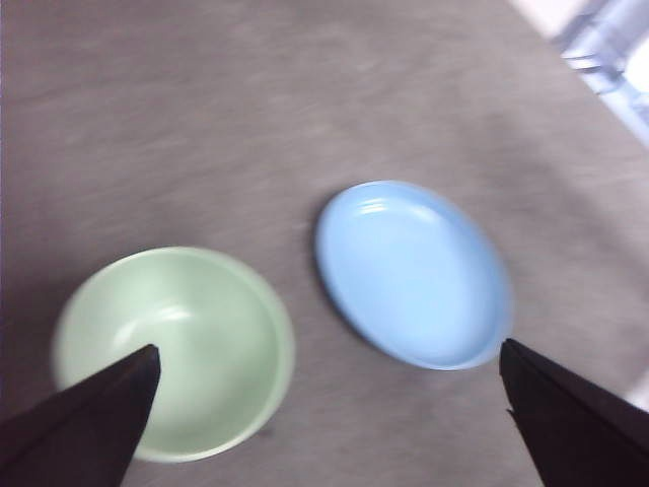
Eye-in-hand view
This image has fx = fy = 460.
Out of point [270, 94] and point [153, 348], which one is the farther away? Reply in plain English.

In this photo, of point [270, 94] and point [153, 348], the more distant one is point [270, 94].

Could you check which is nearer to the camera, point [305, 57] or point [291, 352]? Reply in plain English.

In this photo, of point [305, 57] and point [291, 352], the one closer to the camera is point [291, 352].

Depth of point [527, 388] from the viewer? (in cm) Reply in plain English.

The camera is separated from point [527, 388] by 10.5cm.

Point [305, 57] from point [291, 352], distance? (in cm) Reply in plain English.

Straight-line distance, point [305, 57] to point [291, 352]: 39.4cm.

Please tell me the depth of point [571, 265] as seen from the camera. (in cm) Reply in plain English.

The depth of point [571, 265] is 57.9cm.

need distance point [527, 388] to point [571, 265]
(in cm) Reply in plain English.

The distance separating point [527, 388] and point [571, 265] is roughly 53.9cm.

